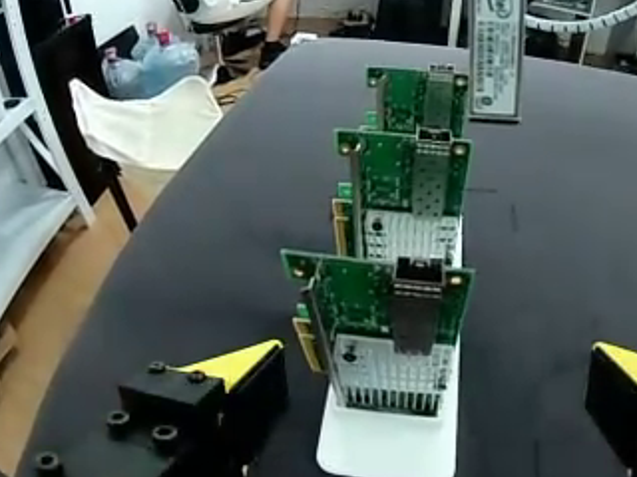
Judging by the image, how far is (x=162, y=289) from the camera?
33.3 centimetres

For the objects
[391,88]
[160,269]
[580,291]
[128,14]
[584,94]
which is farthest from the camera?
[128,14]

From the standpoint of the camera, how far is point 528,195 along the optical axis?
0.36 metres

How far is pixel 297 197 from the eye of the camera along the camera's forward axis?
395 mm

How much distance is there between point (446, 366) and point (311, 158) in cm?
31.0

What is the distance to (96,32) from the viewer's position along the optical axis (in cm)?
188.9

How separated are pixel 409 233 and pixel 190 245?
220 millimetres

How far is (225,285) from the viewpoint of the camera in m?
0.33

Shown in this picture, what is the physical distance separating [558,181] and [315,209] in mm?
245

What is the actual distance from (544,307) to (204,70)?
2.58 m

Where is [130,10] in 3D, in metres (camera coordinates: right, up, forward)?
(-1.224, 1.268, 2.069)

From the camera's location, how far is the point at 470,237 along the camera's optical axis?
336 millimetres

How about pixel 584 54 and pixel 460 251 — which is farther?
pixel 584 54

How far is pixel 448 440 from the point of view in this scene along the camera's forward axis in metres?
0.22

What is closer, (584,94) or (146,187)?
(584,94)

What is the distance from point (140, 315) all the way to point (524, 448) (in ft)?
0.96

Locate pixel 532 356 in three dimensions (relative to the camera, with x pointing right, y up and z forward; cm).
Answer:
(14.2, -8.6, 25.3)

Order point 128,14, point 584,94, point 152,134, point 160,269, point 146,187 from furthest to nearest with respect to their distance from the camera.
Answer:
point 128,14 → point 152,134 → point 146,187 → point 584,94 → point 160,269

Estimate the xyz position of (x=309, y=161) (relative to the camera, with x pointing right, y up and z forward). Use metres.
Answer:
(-0.010, 0.078, 0.431)

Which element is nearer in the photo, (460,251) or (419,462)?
(419,462)

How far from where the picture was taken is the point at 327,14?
280.9 cm

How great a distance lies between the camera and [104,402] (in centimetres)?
26.4

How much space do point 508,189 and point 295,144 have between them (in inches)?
9.17
